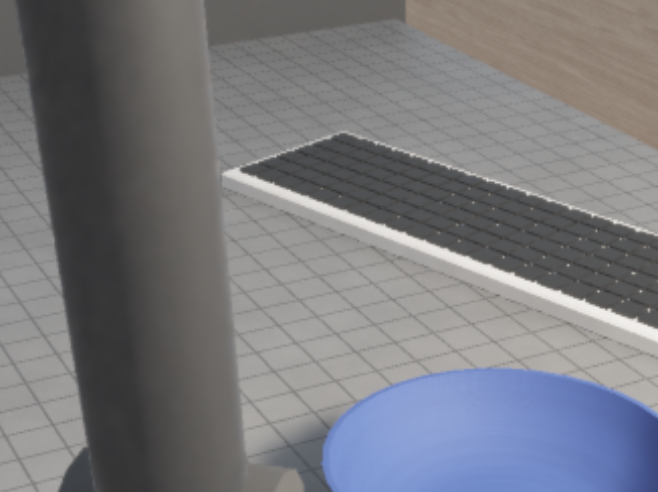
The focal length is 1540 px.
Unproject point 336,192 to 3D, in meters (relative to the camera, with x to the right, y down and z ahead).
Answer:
(0.005, -0.039, 1.116)

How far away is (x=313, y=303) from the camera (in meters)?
0.988

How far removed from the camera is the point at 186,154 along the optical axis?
0.392m

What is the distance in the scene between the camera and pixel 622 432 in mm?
783

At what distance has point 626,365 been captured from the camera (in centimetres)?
90.6

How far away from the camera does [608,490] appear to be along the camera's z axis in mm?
767

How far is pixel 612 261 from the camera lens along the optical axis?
3.291 ft

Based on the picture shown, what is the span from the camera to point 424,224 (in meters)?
1.064

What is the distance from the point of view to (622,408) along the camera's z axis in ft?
2.581

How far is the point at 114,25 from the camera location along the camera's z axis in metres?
0.366
